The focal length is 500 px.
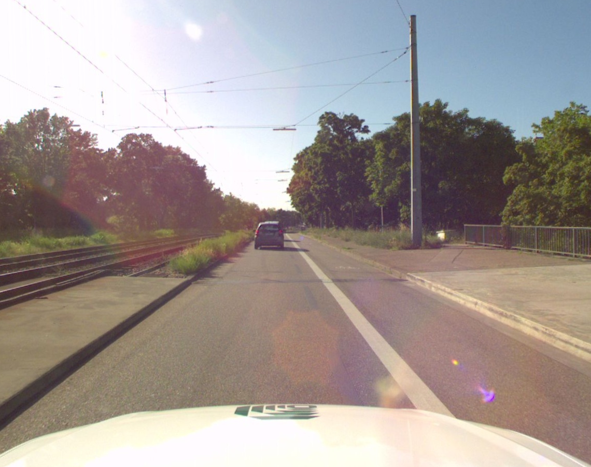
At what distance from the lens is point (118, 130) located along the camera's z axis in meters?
23.9

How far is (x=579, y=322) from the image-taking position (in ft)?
22.5

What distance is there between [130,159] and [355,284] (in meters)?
59.0

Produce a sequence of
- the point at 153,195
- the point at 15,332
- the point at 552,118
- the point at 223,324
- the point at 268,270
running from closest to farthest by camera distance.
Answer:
1. the point at 15,332
2. the point at 223,324
3. the point at 268,270
4. the point at 552,118
5. the point at 153,195

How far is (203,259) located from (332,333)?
331 inches

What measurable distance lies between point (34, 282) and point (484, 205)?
1144 inches

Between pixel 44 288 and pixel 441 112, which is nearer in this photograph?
pixel 44 288

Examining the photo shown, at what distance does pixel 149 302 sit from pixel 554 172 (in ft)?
69.4

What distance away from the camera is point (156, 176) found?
68.8 m

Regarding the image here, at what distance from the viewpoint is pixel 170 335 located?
6.71 metres

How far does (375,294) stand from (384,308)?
1467 millimetres

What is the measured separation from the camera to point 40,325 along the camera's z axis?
663 centimetres

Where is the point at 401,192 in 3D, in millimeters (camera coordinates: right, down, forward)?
(7949, -3129, 38913)

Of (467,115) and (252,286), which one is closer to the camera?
(252,286)

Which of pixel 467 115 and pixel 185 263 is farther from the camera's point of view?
pixel 467 115

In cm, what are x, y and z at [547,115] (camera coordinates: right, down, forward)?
(2350, -1096, 4823)

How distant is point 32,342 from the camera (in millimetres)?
5699

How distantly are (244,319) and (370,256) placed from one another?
1291 centimetres

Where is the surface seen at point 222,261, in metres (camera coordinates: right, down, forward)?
(-2.85, 1.03, 19.09)

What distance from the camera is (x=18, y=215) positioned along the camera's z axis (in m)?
48.6

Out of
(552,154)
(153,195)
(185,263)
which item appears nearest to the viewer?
(185,263)

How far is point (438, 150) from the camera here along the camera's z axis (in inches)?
1351

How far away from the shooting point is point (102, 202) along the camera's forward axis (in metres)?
63.2
